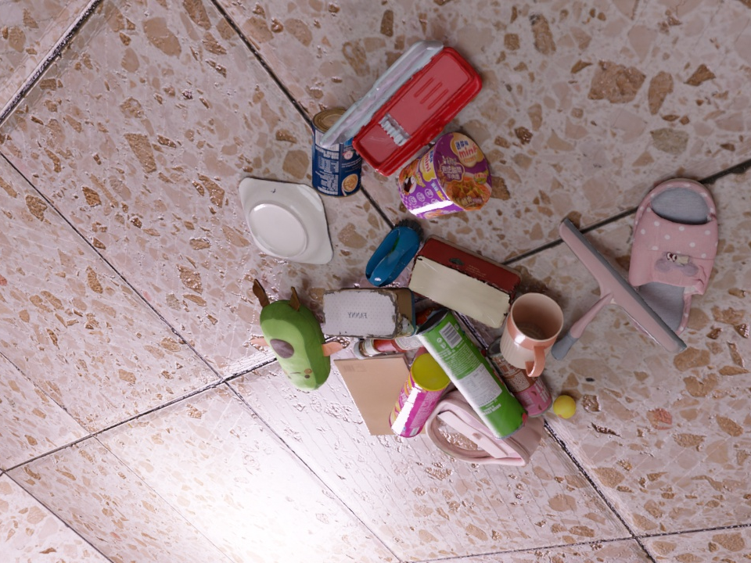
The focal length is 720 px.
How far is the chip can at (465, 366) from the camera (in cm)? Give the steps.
Edge pixels: (428, 317), (516, 430)
True size across the line of sight ≈ 23.6 cm
Size in the image = √((516 - 428)² + (430 - 317)²) = 143 px
Distance from the camera = focal length · true size / size in the image = 720 · 23.6 / 143 = 118.8 cm
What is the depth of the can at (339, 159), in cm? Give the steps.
Edge pixels: (337, 108), (337, 197)
True size across the line of sight ≈ 13.2 cm
Size in the image = 197 - 108 = 89 px
Distance from the camera = focal length · true size / size in the image = 720 · 13.2 / 89 = 106.8 cm
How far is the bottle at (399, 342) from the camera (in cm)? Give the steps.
Edge pixels: (353, 350), (435, 310)
True size across the line of sight ≈ 16.2 cm
Size in the image = √((435 - 353)² + (350 - 310)²) = 91 px
Distance from the camera = focal length · true size / size in the image = 720 · 16.2 / 91 = 128.2 cm
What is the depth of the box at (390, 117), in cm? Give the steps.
Edge pixels: (359, 155), (460, 54)
True size across the line of sight ≈ 18.7 cm
Size in the image = √((460 - 359)² + (155 - 54)²) = 143 px
Distance from the camera = focal length · true size / size in the image = 720 · 18.7 / 143 = 94.2 cm
